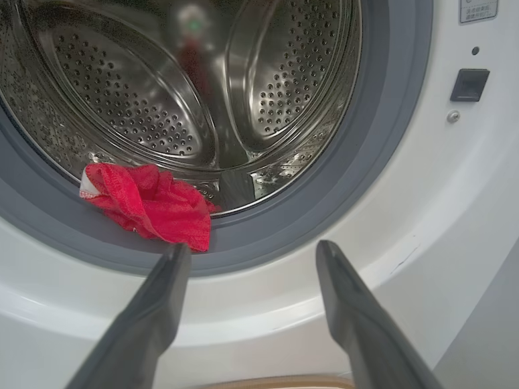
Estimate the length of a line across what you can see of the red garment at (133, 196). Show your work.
Physical size ~ 11.6 cm
Endpoints: (82, 184), (210, 216)
Size in the image = sqrt((210 - 82)**2 + (216 - 184)**2) = 132 px
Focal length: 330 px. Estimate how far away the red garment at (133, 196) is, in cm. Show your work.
Depth = focal length * physical size / size in the image = 330 * 11.6 / 132 = 29.0 cm
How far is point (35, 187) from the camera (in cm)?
26.3
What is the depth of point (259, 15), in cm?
47.5
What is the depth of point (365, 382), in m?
0.069
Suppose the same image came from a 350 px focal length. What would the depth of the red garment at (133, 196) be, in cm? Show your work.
Depth = focal length * physical size / size in the image = 350 * 11.6 / 132 = 30.8 cm
